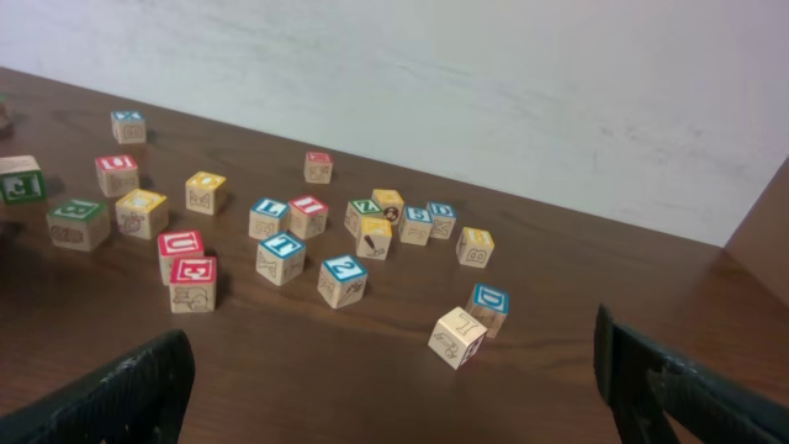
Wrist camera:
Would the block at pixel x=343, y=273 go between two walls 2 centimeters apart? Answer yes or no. no
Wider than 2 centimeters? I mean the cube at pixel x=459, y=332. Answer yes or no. yes
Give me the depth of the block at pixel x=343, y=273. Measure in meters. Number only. 0.333
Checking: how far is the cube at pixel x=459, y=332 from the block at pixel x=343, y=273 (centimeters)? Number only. 10.4
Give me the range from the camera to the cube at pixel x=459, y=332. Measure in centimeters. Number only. 30.7
